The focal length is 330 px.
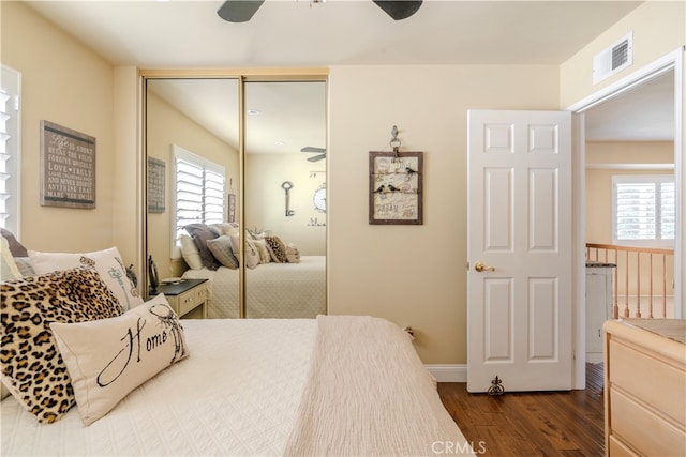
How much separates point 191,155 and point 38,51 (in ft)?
3.57

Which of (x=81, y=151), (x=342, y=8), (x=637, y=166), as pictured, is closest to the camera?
(x=342, y=8)

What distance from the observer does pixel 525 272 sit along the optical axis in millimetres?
2570

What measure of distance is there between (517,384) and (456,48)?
8.54 ft

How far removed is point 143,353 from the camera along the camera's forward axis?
1146mm

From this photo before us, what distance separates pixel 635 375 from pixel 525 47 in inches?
89.3

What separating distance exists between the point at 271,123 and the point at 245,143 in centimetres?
28

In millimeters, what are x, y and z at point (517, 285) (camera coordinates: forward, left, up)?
(2570, -1358, -443)

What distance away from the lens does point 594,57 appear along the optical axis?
91.3 inches

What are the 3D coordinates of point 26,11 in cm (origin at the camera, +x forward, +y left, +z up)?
(195, 187, 129)

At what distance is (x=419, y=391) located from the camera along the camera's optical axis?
111 cm

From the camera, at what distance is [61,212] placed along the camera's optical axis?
222 cm

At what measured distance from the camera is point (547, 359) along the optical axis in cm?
259

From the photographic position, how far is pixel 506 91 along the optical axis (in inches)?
107

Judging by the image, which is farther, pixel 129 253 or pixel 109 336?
pixel 129 253

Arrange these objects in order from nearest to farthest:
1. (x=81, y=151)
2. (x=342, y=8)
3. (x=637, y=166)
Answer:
(x=342, y=8), (x=81, y=151), (x=637, y=166)

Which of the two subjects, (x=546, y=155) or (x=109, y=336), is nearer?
(x=109, y=336)

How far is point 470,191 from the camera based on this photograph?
100 inches

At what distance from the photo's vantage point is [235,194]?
2.80m

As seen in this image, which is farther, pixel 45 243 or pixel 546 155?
pixel 546 155

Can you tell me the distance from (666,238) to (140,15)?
7583 millimetres

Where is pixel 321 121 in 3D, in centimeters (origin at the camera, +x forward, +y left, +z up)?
(278, 19, 90)

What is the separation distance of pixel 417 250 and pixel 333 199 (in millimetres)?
815
